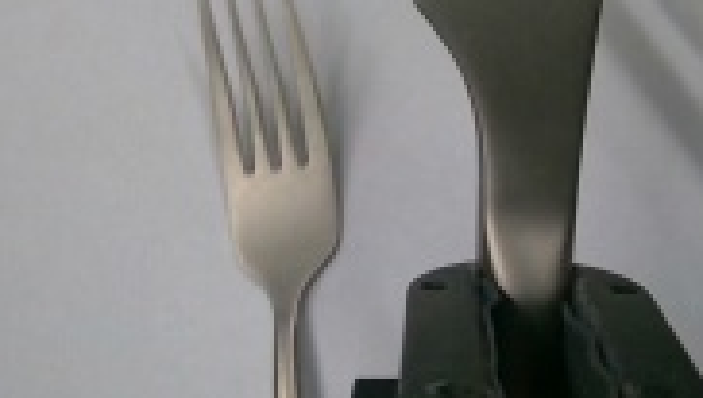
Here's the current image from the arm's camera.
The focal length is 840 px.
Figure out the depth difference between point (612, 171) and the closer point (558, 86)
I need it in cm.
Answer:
about 8.5cm
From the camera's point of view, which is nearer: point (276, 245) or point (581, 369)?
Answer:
point (581, 369)
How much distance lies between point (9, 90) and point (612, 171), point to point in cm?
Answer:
about 13.7cm
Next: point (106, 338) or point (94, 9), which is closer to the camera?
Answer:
point (106, 338)
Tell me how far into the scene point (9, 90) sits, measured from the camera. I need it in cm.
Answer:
about 20.3cm
